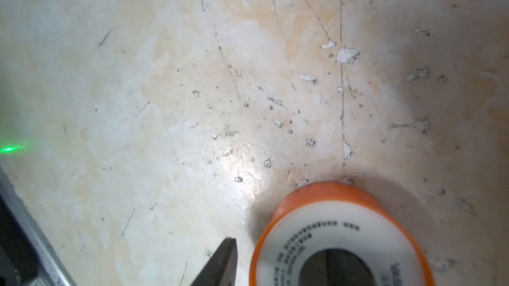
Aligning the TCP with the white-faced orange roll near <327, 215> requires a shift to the right.
